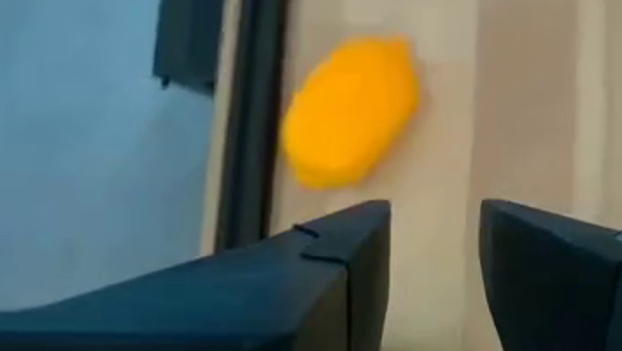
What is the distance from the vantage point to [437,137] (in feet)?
0.891

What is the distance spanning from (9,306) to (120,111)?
485 millimetres

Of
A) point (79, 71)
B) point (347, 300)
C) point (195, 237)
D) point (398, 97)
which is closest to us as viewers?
point (347, 300)

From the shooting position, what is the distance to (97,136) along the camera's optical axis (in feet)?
4.313

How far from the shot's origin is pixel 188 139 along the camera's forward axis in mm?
1234

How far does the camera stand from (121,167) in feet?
4.211

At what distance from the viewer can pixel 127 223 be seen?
1.265 m

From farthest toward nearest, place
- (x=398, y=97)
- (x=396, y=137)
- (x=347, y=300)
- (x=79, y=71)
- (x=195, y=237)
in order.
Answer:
1. (x=79, y=71)
2. (x=195, y=237)
3. (x=396, y=137)
4. (x=398, y=97)
5. (x=347, y=300)

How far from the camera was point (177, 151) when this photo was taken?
48.80 inches

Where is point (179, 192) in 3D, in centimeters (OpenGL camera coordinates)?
(-26.7, -3.1, -122.7)

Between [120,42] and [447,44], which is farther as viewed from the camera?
[120,42]

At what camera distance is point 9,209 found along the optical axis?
4.509ft

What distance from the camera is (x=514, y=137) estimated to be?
0.850 ft

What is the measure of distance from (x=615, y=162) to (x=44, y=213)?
1.314 meters

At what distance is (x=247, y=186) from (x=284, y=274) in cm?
22.7

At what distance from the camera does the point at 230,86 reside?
29.1cm

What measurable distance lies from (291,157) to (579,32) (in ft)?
0.485

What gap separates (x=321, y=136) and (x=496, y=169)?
3.35 inches

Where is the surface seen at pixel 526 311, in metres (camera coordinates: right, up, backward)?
(0.032, -0.020, -0.083)

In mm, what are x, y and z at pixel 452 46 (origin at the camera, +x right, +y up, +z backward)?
(71, 64, -272)

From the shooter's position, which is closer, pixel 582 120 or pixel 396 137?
pixel 582 120

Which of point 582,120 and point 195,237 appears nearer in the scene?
point 582,120

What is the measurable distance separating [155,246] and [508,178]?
1.069 meters
